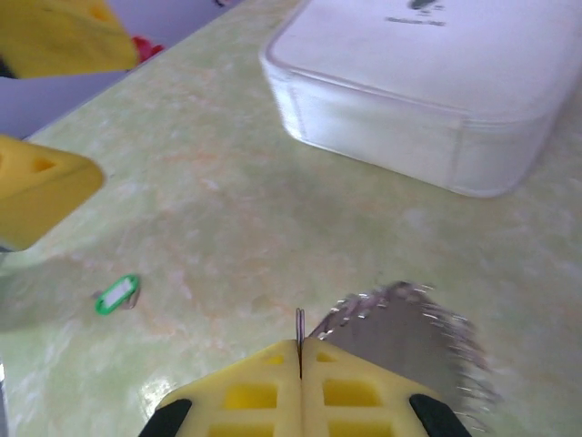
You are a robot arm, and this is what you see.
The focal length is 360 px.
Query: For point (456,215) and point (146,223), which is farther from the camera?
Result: Of point (456,215) and point (146,223), the more distant from the viewpoint is point (146,223).
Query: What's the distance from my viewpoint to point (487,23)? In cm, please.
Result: The range from the camera to point (487,23) is 28.0 centimetres.
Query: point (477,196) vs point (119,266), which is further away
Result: Of point (477,196) and point (119,266), the one farther from the camera is point (119,266).
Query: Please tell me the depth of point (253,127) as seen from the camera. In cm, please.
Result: The camera's distance to point (253,127) comes out to 42.3 centimetres.
